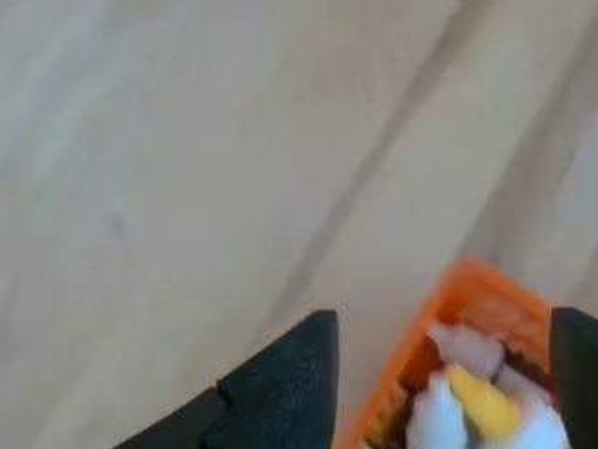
Query: is the spot at pixel (505, 105) closer than 300 mm to the camera
Result: Yes.
Query: distance camera the spot at pixel (410, 123)
Result: 223 mm.
Query: Tell me the distance from the camera to the spot at pixel (328, 284).
Result: 217 mm.
Query: Compute the depth of the spot at pixel (349, 358) in camera coordinates.
Result: 214 mm.
Query: The spot at pixel (237, 15) is how far from the camera?
Result: 230 mm.
Query: How far apart, point to point, are the spot at pixel (468, 246) and the spot at pixel (349, 358)?
Result: 60 mm.
